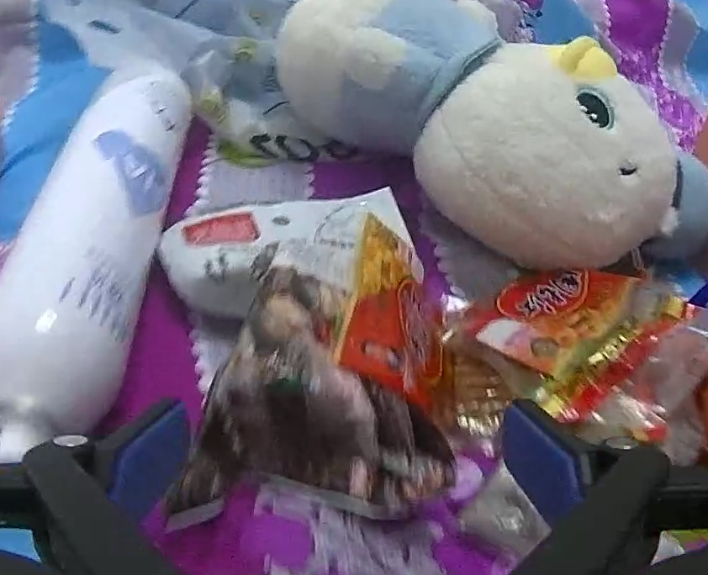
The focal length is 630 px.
<question>Tell me which of the surface at <277, 303> and the plush toy at <509, 130> is more distant from the lens.
a) the plush toy at <509, 130>
b) the surface at <277, 303></question>
<answer>a</answer>
<question>Tell me which of the heaped small packets at <567, 340> and the brown snack packet at <307, 408> is more distant from the lens.
a) the heaped small packets
b) the brown snack packet</question>
<answer>a</answer>
<question>Tell me which of the surface at <83, 213> and the surface at <559, 50> is more distant from the lens.
a) the surface at <559, 50>
b) the surface at <83, 213></question>
<answer>a</answer>
<question>Tell me which of the surface at <0, 224> and the surface at <365, 399> is more distant from the lens.
a) the surface at <0, 224>
b) the surface at <365, 399></question>
<answer>a</answer>
<question>Give me the direct distance from the heaped small packets at <567, 340> to the plush toy at <509, 130>.
a) 29 centimeters
b) 5 centimeters
c) 17 centimeters
d) 10 centimeters</question>
<answer>d</answer>
<question>Find the distance between the surface at <2, 330> and the camera.
a) 5 centimeters
b) 19 centimeters
c) 9 centimeters
d) 2 centimeters</question>
<answer>b</answer>
<question>Can you estimate how far the brown snack packet at <307, 408> is from the surface at <83, 213>?
a) 93 centimeters
b) 12 centimeters
c) 24 centimeters
d) 47 centimeters</question>
<answer>b</answer>
<question>What distance separates the surface at <282, 509> from the camera?
a) 10 centimeters
b) 5 centimeters
c) 19 centimeters
d) 3 centimeters</question>
<answer>c</answer>
